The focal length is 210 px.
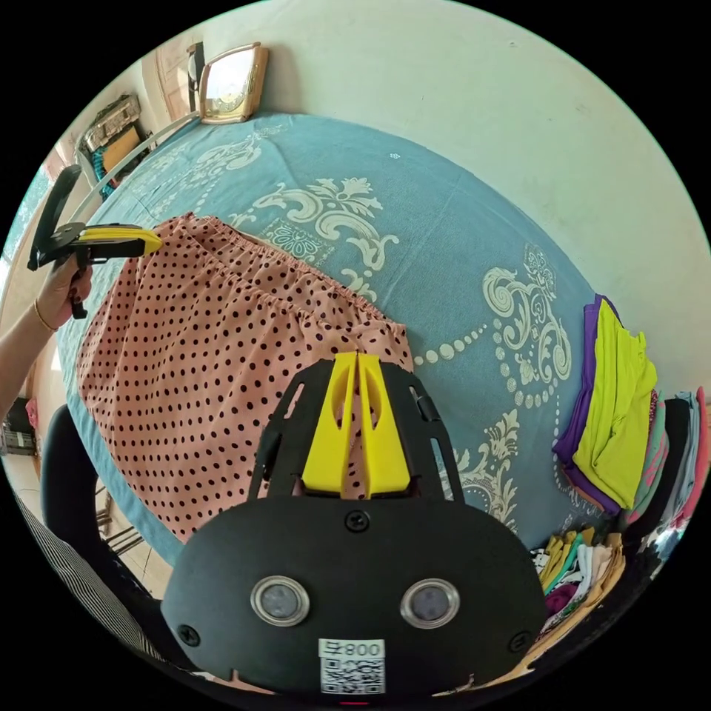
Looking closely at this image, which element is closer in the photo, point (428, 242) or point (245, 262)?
point (245, 262)

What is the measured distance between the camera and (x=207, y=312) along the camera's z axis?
0.26 m

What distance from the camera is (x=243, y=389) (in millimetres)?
238

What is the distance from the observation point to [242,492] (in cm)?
21.9

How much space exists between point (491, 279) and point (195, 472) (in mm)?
591

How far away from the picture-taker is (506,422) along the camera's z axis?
28.4 cm

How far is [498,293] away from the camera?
1.096ft

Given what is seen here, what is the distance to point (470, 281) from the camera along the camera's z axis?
1.085 feet

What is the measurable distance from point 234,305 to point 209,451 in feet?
0.68

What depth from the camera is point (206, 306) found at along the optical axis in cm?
25.9

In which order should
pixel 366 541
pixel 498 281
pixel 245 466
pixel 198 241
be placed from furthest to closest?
pixel 498 281
pixel 198 241
pixel 245 466
pixel 366 541

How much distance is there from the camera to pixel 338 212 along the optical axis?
1.090 ft

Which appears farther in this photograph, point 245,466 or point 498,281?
point 498,281

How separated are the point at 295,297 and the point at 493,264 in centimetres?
39.2

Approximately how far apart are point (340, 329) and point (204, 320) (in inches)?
8.10

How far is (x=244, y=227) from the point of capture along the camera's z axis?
0.31 metres

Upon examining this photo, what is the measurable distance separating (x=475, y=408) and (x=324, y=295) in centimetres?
27.6

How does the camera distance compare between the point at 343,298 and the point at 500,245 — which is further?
the point at 500,245

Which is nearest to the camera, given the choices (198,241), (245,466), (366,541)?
(366,541)

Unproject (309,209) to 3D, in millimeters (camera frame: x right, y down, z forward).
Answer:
(-94, -288, 328)

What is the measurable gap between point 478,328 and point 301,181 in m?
0.47

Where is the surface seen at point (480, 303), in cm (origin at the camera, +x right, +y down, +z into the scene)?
(21.7, -10.3, 32.4)

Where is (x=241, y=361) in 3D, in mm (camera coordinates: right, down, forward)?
(-155, 0, 250)
